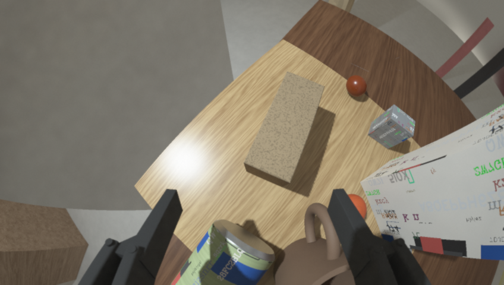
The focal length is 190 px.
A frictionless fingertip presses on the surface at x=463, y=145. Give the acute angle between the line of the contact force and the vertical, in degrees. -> ~90°.
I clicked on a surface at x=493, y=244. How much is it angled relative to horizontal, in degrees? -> ~90°.
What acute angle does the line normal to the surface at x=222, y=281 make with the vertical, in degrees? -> ~4°.
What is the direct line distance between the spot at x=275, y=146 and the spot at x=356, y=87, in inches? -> ~5.9 in.
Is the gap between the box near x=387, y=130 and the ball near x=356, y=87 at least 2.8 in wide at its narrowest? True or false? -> False.
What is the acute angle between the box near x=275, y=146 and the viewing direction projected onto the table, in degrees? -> ~28°.
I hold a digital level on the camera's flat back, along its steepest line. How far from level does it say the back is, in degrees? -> ~18°.
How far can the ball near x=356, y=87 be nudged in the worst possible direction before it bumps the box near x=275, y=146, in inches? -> ~2.4 in.
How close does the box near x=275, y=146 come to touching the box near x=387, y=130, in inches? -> ~3.4 in.
